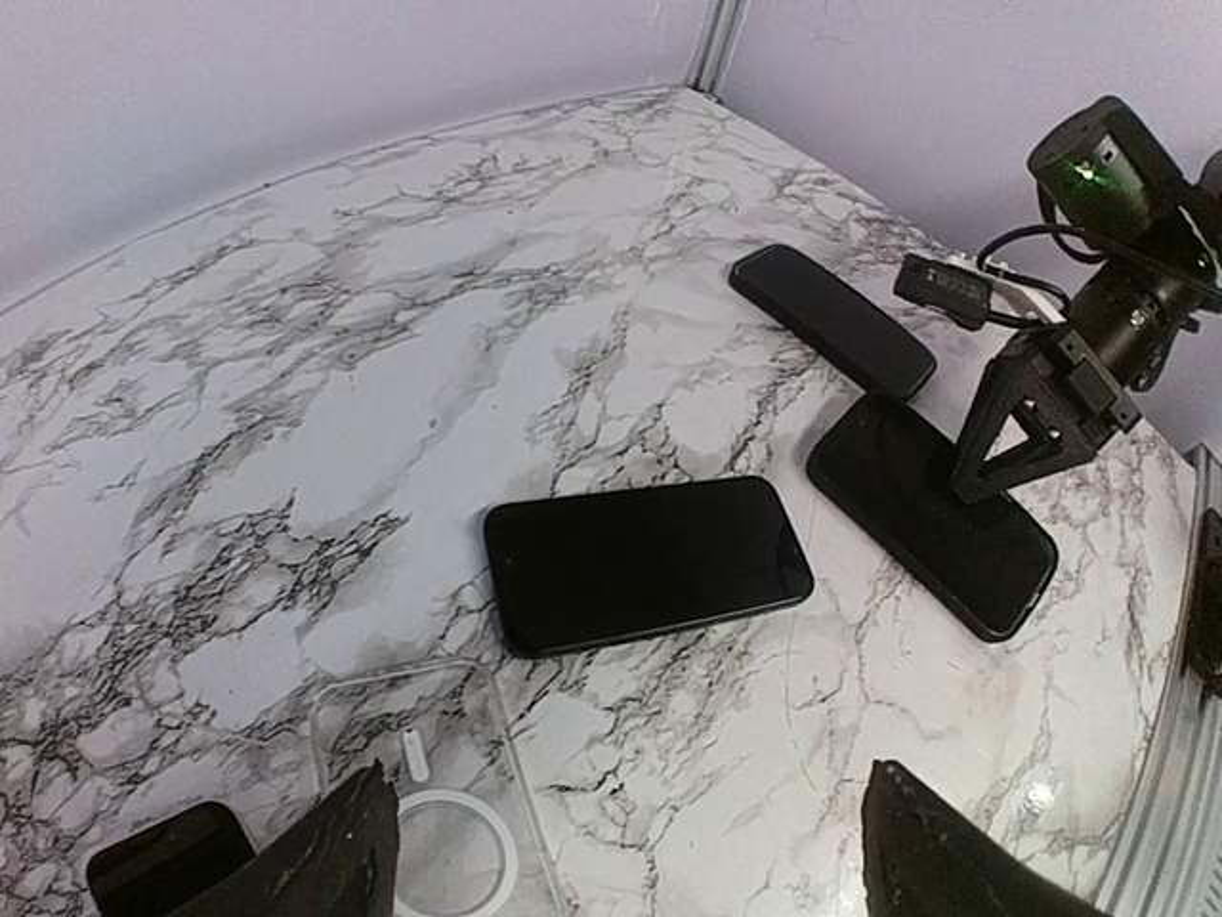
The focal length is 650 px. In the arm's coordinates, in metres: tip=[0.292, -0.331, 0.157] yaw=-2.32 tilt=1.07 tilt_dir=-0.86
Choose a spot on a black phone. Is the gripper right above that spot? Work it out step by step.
Black phone: at (982, 554)
Where the gripper would land: (550, 848)
Error right in the image ≈ 0.231 m
Error up in the image ≈ 0.138 m
Image right, in the arm's axes = (cos(yaw), sin(yaw)) = (cos(-2.32), sin(-2.32)) = (-0.681, -0.732)
Image up, in the arm's axes = (-sin(yaw), cos(yaw)) = (0.732, -0.681)
Move = error right * image right + error up * image up = 0.231 * (-0.681, -0.732) + 0.138 * (0.732, -0.681) = (-0.056, -0.263) m
Goal = tip + move = (0.292, -0.331) + (-0.056, -0.263) = (0.236, -0.594) m
Length of the move = sqrt((-0.056)^2 + (-0.263)^2) = 0.269 m
Lined up (within 0.02 m)? 0.269 >= 0.02, so no
